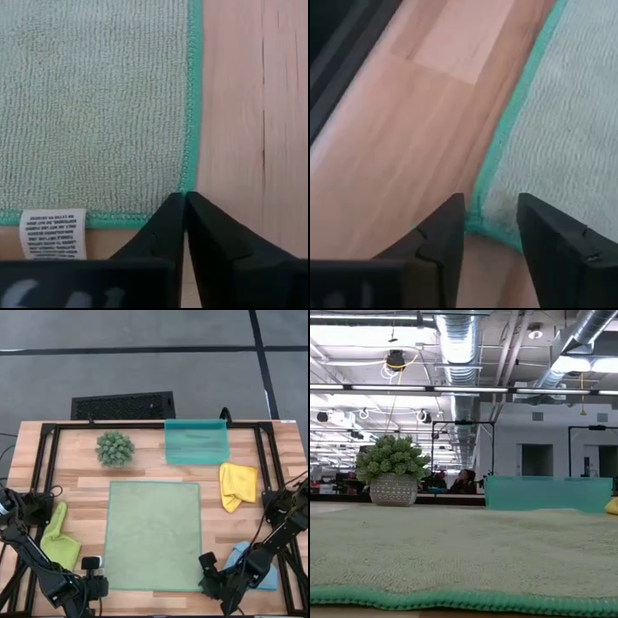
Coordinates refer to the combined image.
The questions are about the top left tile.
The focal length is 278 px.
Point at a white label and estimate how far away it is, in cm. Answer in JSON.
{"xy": [53, 230], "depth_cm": 11.0}
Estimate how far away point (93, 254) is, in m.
0.114
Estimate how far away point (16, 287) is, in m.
0.036
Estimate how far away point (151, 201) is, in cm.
11.4
